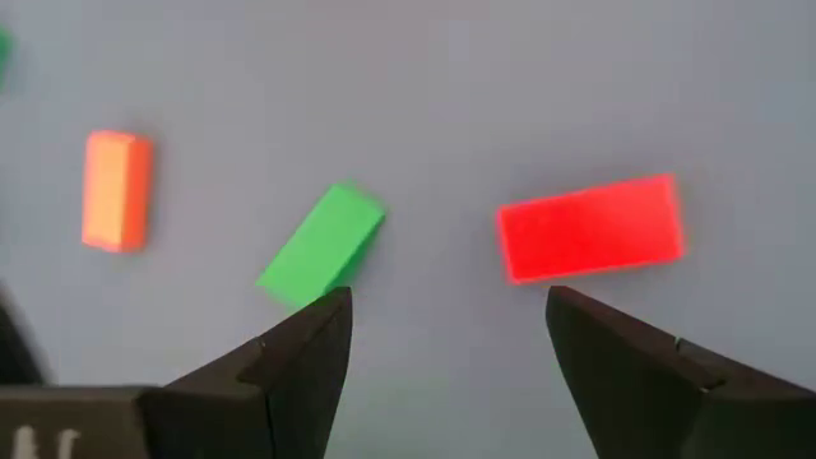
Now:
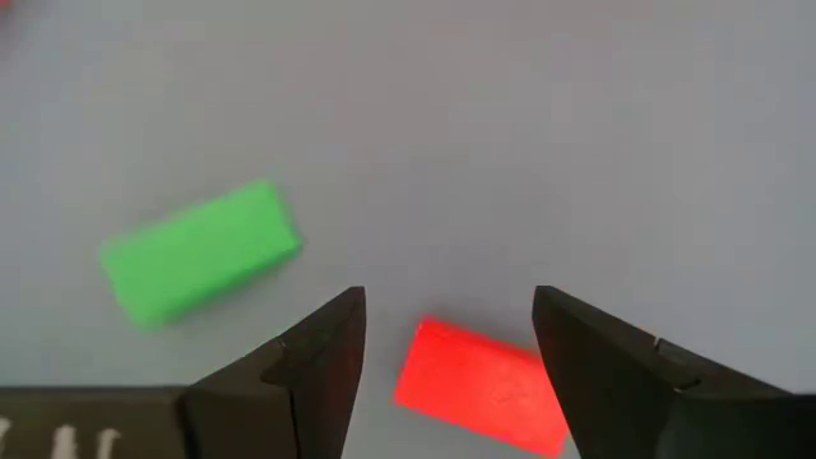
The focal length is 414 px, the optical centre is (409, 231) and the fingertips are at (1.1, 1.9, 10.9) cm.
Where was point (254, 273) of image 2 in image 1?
[362, 249]
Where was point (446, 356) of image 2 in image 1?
[542, 227]
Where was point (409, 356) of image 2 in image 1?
[505, 243]
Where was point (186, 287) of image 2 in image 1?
[323, 277]
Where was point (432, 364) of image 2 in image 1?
[531, 238]
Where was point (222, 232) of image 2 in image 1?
[326, 230]
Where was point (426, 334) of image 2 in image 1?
[512, 221]
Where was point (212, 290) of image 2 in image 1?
[340, 269]
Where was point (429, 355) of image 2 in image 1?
[524, 234]
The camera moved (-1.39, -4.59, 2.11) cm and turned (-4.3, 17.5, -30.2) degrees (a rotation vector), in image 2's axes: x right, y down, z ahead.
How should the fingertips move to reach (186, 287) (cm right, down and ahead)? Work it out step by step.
Same point in image 1: (323, 277)
Lens distortion: small
Corrected for the turn = (323, 277) rotated by (4.3, -17.5, 30.2) degrees = (179, 160)
Shift in y = 160 - 287 = -127 px
Pixels from centre = 160 - 231 = -71 px
Depth = (focal length × move down - pixels from centre × move ahead) / shift = (414 × (-4.59) - (-71) × 2.11) / (-127) = (-1900.26 - (-149.81)) / (-127) = -1750.45 / (-127) = 13.8 cm
Right of the camera = (x - centre x) × depth / focal length = (186 - 409) × 13.8 / 414 = -7.4 cm
Down from the camera = (y - centre y) × depth / focal length = (287 - 231) × 13.8 / 414 = 1.9 cm
Offset = (right, down, depth) - fingertips = (-7.4, 1.9, 13.8) - (1.1, 1.9, 10.9) = (-8.5, 0.0, 2.9) cm
Between the fingers? no
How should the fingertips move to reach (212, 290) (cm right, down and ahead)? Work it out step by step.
Same point in image 1: (340, 269)
Lens distortion: small
Corrected for the turn = (340, 269) rotated by (4.3, -17.5, 30.2) degrees = (202, 162)
Shift in y = 162 - 290 = -128 px
Pixels from centre = 162 - 231 = -69 px
Depth = (focal length × move down - pixels from centre × move ahead) / shift = (414 × (-4.59) - (-69) × 2.11) / (-128) = (-1900.26 - (-145.59)) / (-128) = -1754.67 / (-128) = 13.7 cm
Right of the camera = (x - centre x) × depth / focal length = (212 - 409) × 13.7 / 414 = -6.5 cm
Down from the camera = (y - centre y) × depth / focal length = (290 - 231) × 13.7 / 414 = 2.0 cm
Offset = (right, down, depth) - fingertips = (-6.5, 2.0, 13.7) - (1.1, 1.9, 10.9) = (-7.6, 0.1, 2.8) cm
Between the fingers? no
